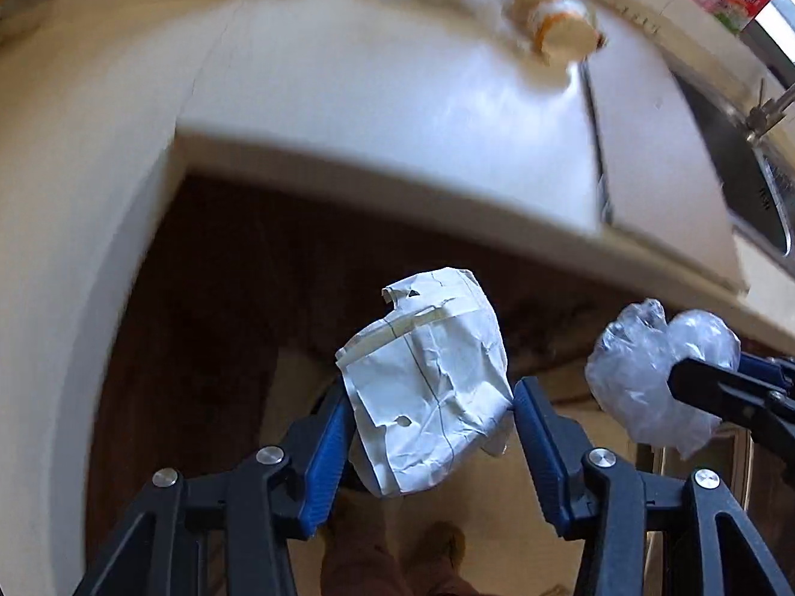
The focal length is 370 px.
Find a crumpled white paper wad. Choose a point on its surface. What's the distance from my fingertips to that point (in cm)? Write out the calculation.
Where the fingertips would meet: at (430, 389), depth ≈ 13.1 cm
Crumpled white paper wad: at (427, 379), depth ≈ 11.0 cm
Ahead = object depth − fingertip depth = 11.0 − 13.1 = -2.1 cm
Right of the fingertips ≈ -0.1 cm
Down from the fingertips ≈ -0.9 cm
Total distance = √(ahead² + right² + down²) = √((-2.1)² + (-0.1)² + (-0.9)²) = 2.3 cm
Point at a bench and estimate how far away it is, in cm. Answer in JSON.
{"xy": [373, 126], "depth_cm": 19.1}
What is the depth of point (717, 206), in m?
0.273
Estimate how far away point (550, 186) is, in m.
0.212
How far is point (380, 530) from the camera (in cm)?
72.1
